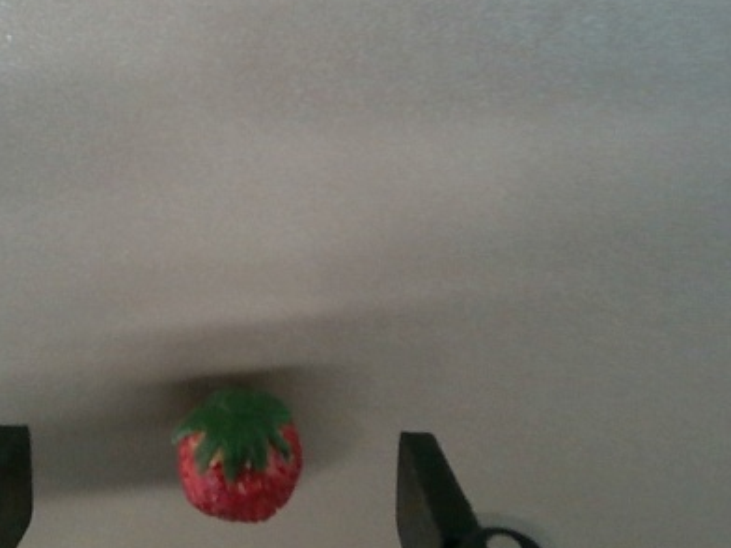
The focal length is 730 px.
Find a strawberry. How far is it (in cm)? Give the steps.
Pixel: (239, 440)
Endpoints: (228, 391), (250, 521)
Size in pixels = sqrt((250 - 228)^2 + (521 - 391)^2) = 132 px
Actual size: about 3.1 cm
Depth = focal length * actual size / size in pixels = 730 * 3.1 / 132 = 17.1 cm
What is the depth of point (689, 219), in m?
0.183
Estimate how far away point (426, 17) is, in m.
0.168
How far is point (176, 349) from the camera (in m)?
0.185
